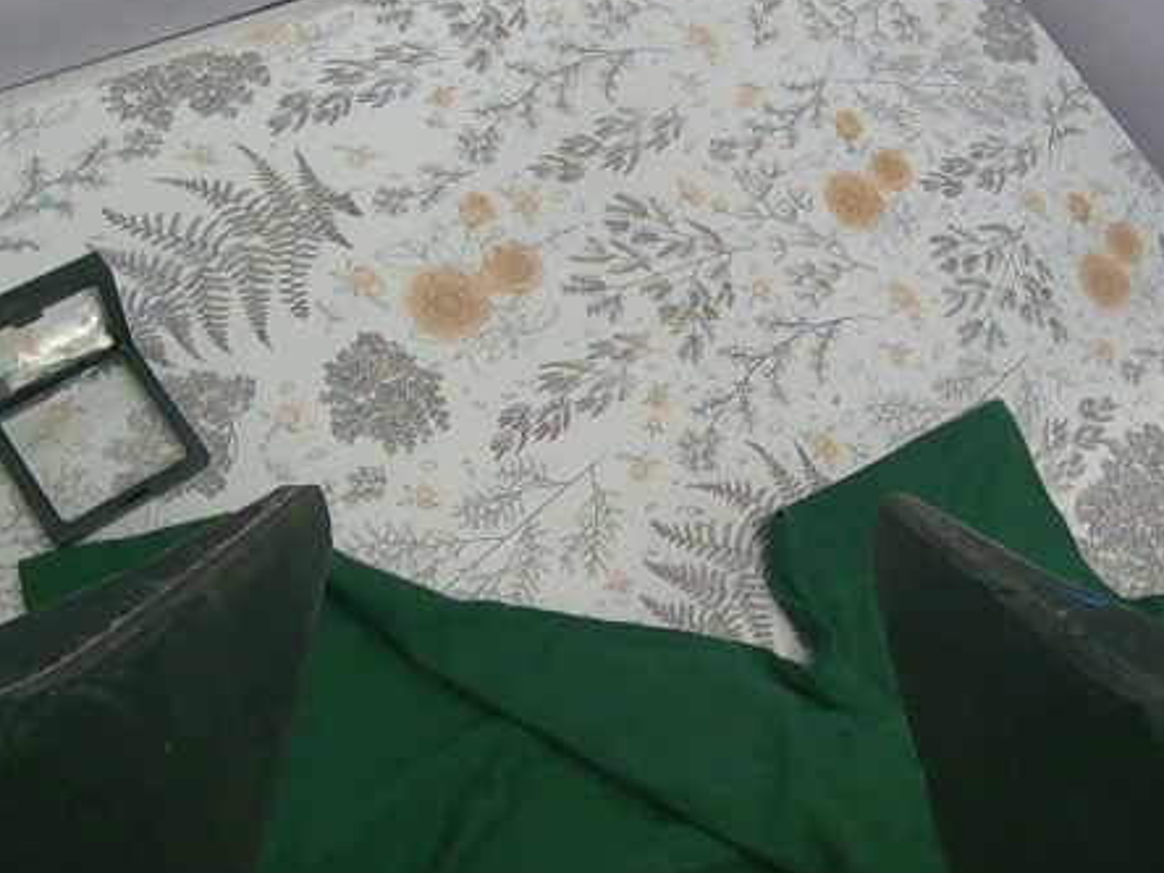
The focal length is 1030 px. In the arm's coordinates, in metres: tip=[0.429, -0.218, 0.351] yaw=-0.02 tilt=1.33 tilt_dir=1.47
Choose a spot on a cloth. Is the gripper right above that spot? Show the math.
Cloth: pixel (541, 806)
Where the gripper would land: (363, 748)
Gap right in the image ~ 0.076 m
Gap up in the image ~ -0.020 m
Image right, in the arm's axes = (cos(yaw), sin(yaw)) = (cos(-0.02), sin(-0.02)) = (1.000, -0.020)
Image up, in the arm's axes = (-sin(yaw), cos(yaw)) = (0.020, 1.000)
Move = gap right * image right + gap up * image up = 0.076 * (1.000, -0.020) + (-0.020) * (0.020, 1.000) = (0.076, -0.022) m
New position = tip + move = (0.429, -0.218) + (0.076, -0.022) = (0.505, -0.240) m
Length of the move = sqrt(0.076**2 + (-0.022)**2) = 0.079 m
Lined up (within 0.02 m)? 0.079 >= 0.02, so no
